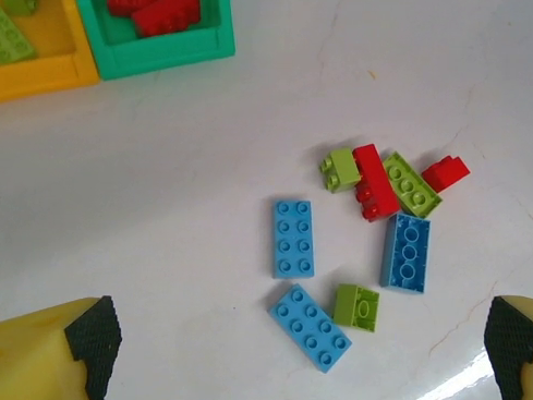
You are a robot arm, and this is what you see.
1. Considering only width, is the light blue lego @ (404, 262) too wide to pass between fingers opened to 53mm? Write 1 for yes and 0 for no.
0
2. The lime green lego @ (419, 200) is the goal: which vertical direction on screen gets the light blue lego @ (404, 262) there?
Up
